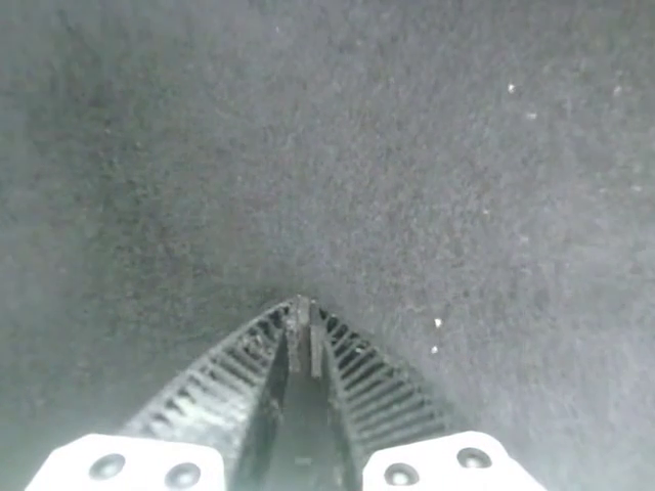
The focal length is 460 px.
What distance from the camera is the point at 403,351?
0.409 feet

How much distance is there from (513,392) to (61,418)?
12.9 cm

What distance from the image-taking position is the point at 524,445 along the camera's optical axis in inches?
4.72

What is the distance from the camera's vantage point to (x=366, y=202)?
126 millimetres

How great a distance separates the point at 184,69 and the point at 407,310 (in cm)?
9.3

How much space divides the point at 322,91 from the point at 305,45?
0.54 inches

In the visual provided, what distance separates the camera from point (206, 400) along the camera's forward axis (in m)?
0.089

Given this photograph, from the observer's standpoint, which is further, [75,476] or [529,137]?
[529,137]

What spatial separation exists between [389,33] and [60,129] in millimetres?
100

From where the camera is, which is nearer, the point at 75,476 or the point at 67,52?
the point at 75,476

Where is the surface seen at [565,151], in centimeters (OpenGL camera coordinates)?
(6.2, 2.2, -11.9)

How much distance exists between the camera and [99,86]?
0.452 feet

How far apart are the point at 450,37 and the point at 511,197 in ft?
0.148

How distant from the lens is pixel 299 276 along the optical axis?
5.08 inches

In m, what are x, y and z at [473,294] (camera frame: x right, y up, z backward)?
(0.040, -0.015, -0.122)

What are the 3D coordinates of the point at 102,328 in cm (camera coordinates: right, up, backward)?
(-6.4, -2.7, -13.7)

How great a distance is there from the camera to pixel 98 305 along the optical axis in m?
0.138

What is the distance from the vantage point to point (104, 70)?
0.451 feet

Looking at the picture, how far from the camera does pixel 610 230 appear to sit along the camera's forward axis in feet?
0.385

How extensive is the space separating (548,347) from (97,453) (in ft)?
0.341

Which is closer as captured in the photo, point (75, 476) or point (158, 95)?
point (75, 476)
